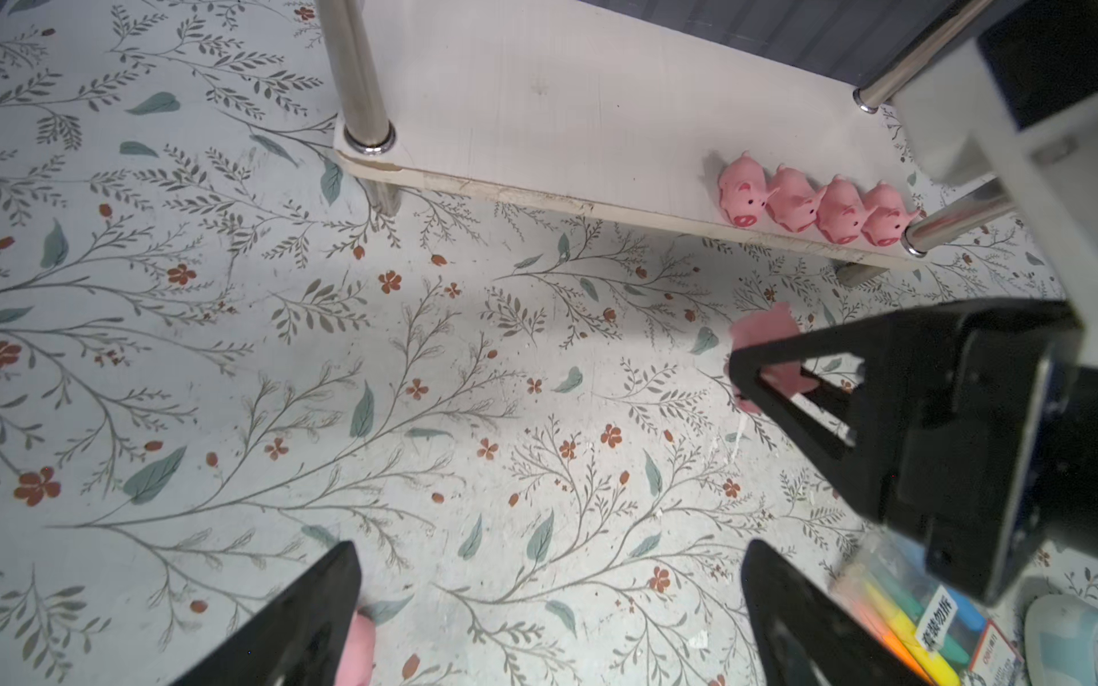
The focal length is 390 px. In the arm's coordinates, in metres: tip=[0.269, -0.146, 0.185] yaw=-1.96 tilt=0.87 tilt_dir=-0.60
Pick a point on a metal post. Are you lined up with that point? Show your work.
Metal post: pixel (951, 223)
Where the gripper would land if it went straight down: (483, 530)
Gap right in the picture ≈ 0.366 m
Gap up in the picture ≈ 0.215 m
Picture right, in the arm's axes = (cos(yaw), sin(yaw)) = (cos(-1.96), sin(-1.96)) = (-0.379, -0.925)
Picture up, in the arm's axes = (-sin(yaw), cos(yaw)) = (0.925, -0.379)
Move = gap right × picture right + gap up × picture up = 0.366 × (-0.379, -0.925) + 0.215 × (0.925, -0.379) = (0.060, -0.420) m
New position = tip + move = (0.269, -0.146) + (0.060, -0.420) = (0.329, -0.566) m
Distance to move = √(0.060² + (-0.420)²) = 0.424 m
Lined up (within 0.02 m)? 0.424 ≥ 0.02, so no
